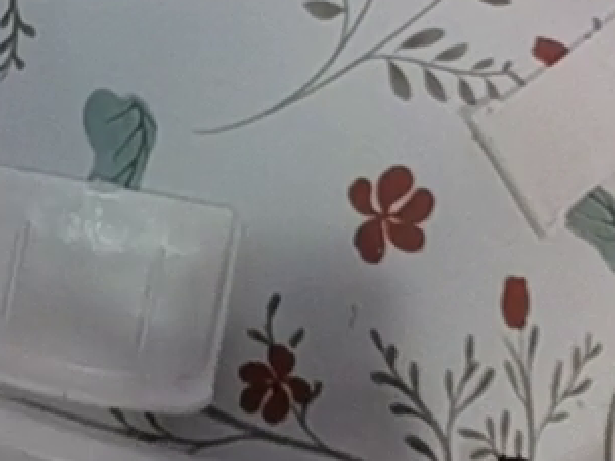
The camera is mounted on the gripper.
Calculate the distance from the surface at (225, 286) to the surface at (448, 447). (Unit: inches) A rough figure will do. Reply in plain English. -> Straight-line distance, the surface at (225, 286) to the surface at (448, 447): 2 in.
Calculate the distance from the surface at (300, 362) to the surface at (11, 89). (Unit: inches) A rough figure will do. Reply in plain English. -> Straight-line distance, the surface at (300, 362) to the surface at (11, 89): 3 in.
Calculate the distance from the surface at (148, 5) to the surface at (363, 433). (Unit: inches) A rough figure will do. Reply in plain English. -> Straight-line distance, the surface at (148, 5) to the surface at (363, 433): 3 in.
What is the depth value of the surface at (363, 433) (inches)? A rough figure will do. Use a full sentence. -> Relative to the camera, the surface at (363, 433) sits at a depth of 5 in.
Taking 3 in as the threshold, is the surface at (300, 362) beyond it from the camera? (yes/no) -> yes
